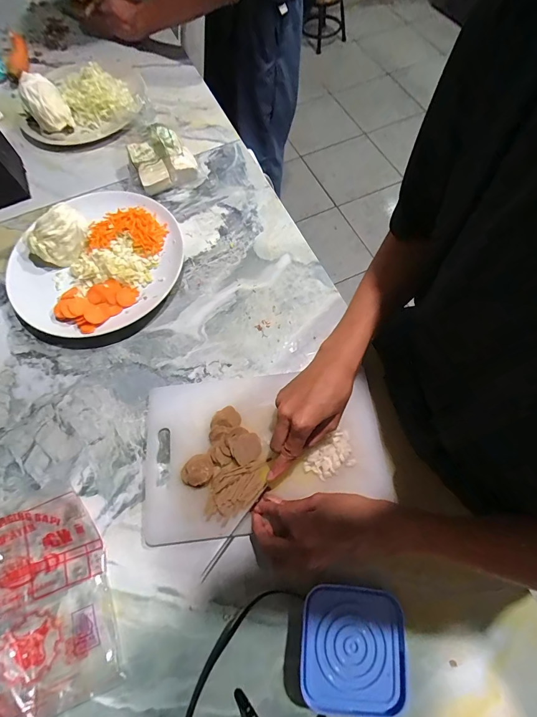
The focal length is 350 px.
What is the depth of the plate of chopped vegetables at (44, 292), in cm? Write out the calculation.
Edge pixels: (6, 265), (183, 265)
Physical size ≈ 26.8 cm
Apparent size = 183 - 6 = 177 px
Distance = focal length * physical size / apparent size = 350 * 26.8 / 177 = 53.0 cm
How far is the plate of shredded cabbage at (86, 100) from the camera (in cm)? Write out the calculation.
Edge pixels: (22, 117), (147, 100)
Physical size ≈ 23.9 cm
Apparent size = sqrt((147 - 22)^2 + (117 - 100)^2) = 126 px
Distance = focal length * physical size / apparent size = 350 * 23.9 / 126 = 66.4 cm
